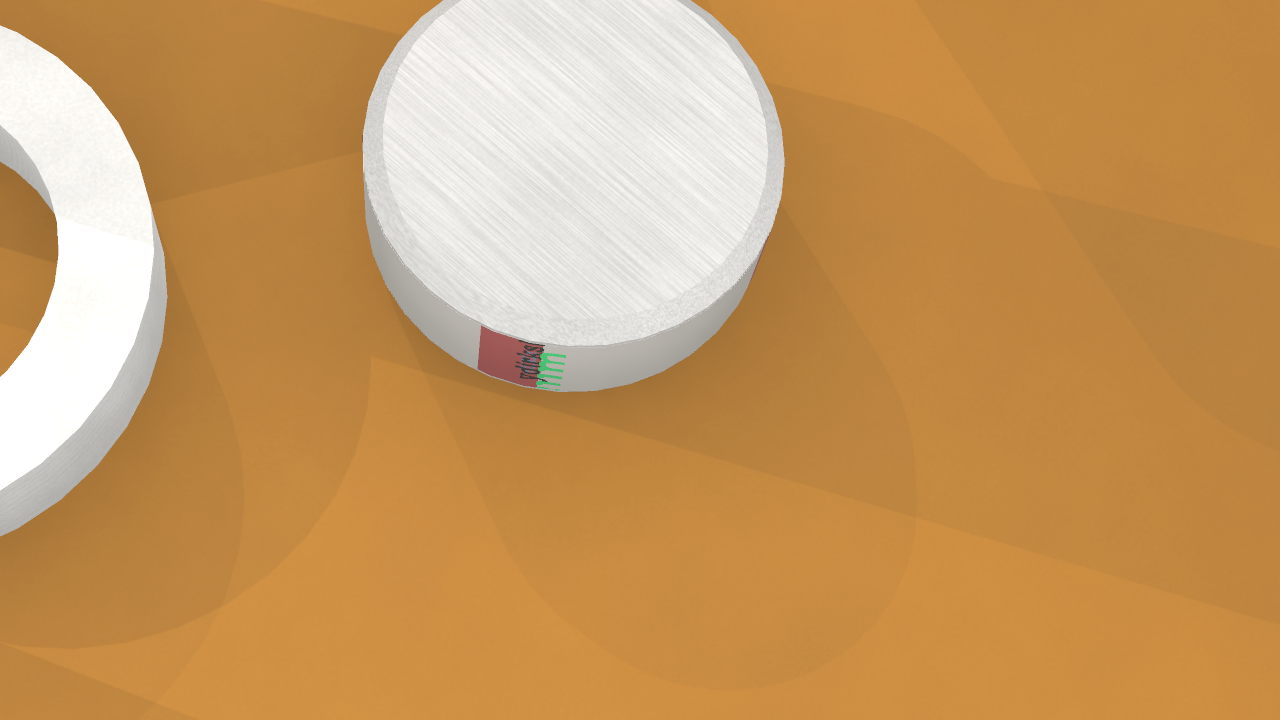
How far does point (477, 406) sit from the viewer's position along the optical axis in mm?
434

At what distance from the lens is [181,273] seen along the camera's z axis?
0.437 meters

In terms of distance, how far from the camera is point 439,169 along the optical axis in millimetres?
413

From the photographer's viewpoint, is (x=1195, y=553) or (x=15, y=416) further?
(x=1195, y=553)

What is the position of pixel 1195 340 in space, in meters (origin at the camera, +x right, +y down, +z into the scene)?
(0.120, -0.004, 0.456)

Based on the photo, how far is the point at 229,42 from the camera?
457 mm

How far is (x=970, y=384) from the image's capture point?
0.447m

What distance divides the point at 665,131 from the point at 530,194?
0.031 metres

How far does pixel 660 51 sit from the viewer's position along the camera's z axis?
427 millimetres

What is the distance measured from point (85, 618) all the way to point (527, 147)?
0.127 metres

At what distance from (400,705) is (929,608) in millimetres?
109

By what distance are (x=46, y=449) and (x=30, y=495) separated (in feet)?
0.045

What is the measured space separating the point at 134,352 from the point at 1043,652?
0.628ft

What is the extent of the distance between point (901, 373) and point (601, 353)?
72mm

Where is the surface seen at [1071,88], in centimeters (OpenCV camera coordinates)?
(9.7, -6.1, 47.4)

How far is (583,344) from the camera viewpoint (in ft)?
1.337

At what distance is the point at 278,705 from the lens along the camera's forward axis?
1.341ft

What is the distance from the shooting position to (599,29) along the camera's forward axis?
428mm

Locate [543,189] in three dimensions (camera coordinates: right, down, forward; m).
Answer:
(-0.019, -0.034, 0.414)

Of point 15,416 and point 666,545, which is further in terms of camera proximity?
point 666,545
